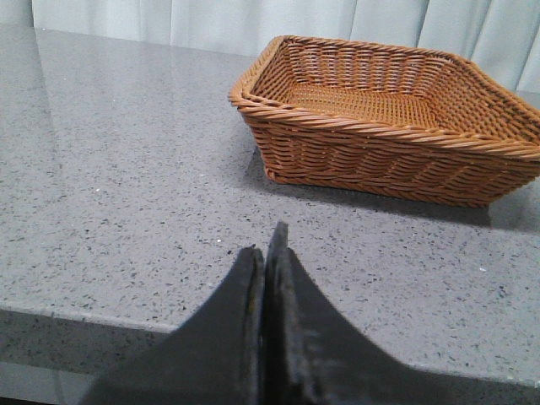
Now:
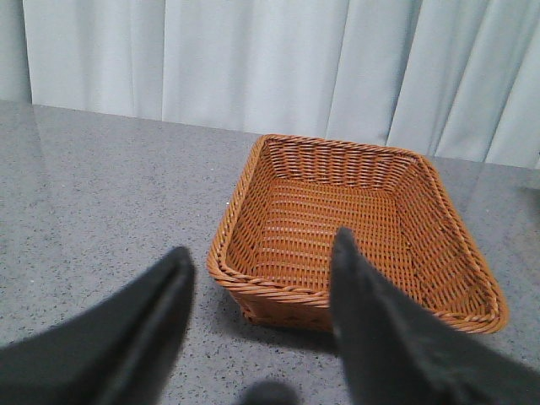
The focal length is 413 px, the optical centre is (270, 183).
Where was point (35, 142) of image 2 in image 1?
[35, 51]
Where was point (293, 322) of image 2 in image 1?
[326, 175]
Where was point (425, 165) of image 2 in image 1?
[462, 61]
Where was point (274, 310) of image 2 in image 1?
[306, 154]
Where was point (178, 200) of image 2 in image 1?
[190, 96]
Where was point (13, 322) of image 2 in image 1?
[3, 168]
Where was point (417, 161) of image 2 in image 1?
[452, 60]
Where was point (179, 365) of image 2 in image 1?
[196, 208]
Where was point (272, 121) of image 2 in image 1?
hidden
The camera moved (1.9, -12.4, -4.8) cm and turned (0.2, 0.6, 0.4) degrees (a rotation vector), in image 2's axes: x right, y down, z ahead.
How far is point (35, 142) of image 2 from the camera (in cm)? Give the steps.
Same point in image 1: (35, 51)
Lens distortion: small
Corrected for the turn = (35, 51) rotated by (-0.2, -0.6, -0.4) degrees = (29, 53)
Shift in y = 53 - 142 = -89 px
Pixels from centre = 53 - 183 = -130 px
Depth = (focal length × move down - pixels from centre × move ahead) / shift = (413 × (-12.4) - (-130) × (-4.8)) / (-89) = (-5121.2 - 624) / (-89) = -5745.2 / (-89) = 64.6 cm
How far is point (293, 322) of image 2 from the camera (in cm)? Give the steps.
Same point in image 1: (326, 175)
Lens distortion: small
Corrected for the turn = (326, 175) rotated by (-0.2, -0.6, -0.4) degrees = (322, 176)
Shift in y = 176 - 322 = -146 px
Pixels from centre = 176 - 183 = -7 px
Depth = (focal length × move down - pixels from centre × move ahead) / shift = (413 × (-12.4) - (-7) × (-4.8)) / (-146) = (-5121.2 - 33.6) / (-146) = -5154.8 / (-146) = 35.3 cm
